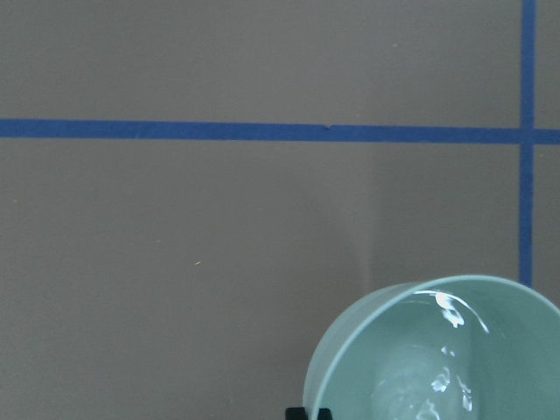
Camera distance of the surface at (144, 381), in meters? Around 0.241 m.
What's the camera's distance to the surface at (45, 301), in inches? Around 9.0 in.
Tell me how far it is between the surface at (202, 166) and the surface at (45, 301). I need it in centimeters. Around 11.7 cm.
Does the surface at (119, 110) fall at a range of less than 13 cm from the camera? Nope.
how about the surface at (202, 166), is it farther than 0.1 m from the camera Yep.
